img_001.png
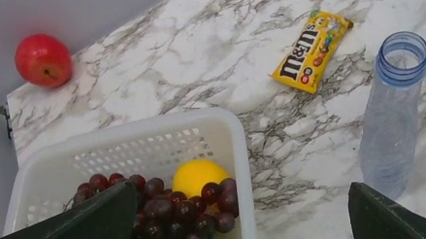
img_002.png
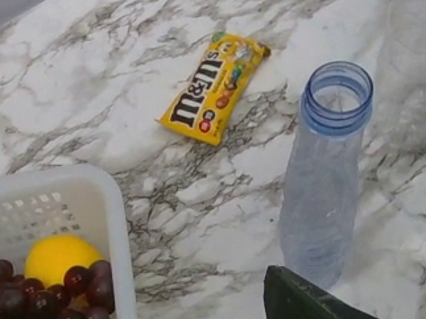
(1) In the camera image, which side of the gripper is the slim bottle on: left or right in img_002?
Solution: Right
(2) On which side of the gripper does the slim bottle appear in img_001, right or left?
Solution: Right
